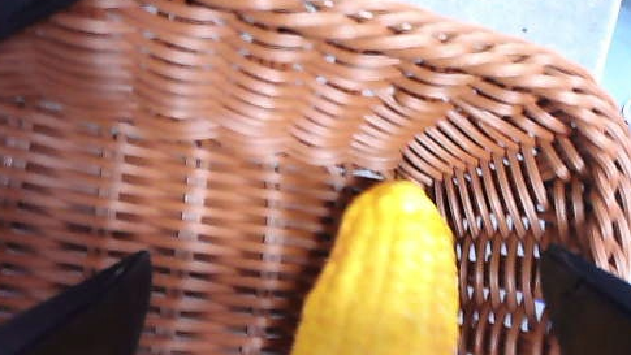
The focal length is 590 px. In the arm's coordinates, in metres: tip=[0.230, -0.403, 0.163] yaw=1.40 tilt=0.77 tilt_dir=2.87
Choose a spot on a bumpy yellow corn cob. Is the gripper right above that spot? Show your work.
Bumpy yellow corn cob: at (375, 334)
Where the gripper would land: (334, 294)
Error right in the image ~ 0.010 m
Error up in the image ~ -0.011 m
Image right, in the arm's axes = (cos(yaw), sin(yaw)) = (cos(1.40), sin(1.40)) = (0.170, 0.985)
Image up, in the arm's axes = (-sin(yaw), cos(yaw)) = (-0.985, 0.170)
Move = error right * image right + error up * image up = 0.010 * (0.170, 0.985) + (-0.011) * (-0.985, 0.170) = (0.013, 0.008) m
Goal = tip + move = (0.230, -0.403) + (0.013, 0.008) = (0.243, -0.395) m
Distance to move = sqrt(0.013**2 + 0.008**2) = 0.015 m
Lined up (within 0.02 m)? 0.015 < 0.02, so yes
